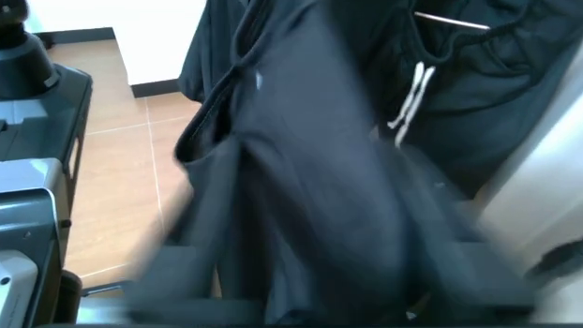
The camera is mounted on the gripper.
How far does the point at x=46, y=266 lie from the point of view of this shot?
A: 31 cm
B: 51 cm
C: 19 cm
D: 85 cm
A
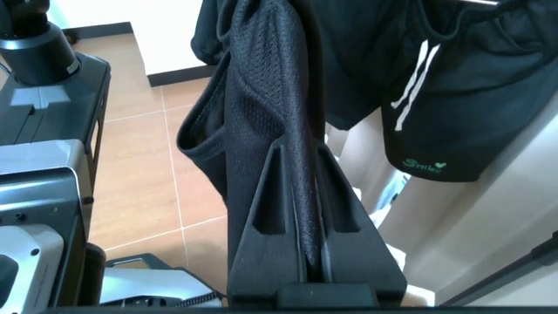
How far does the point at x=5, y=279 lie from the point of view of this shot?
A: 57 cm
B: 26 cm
B
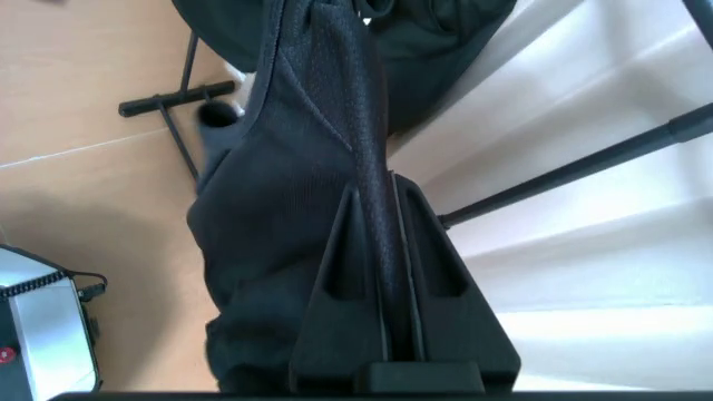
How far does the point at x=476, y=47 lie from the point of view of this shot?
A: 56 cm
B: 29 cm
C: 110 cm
A
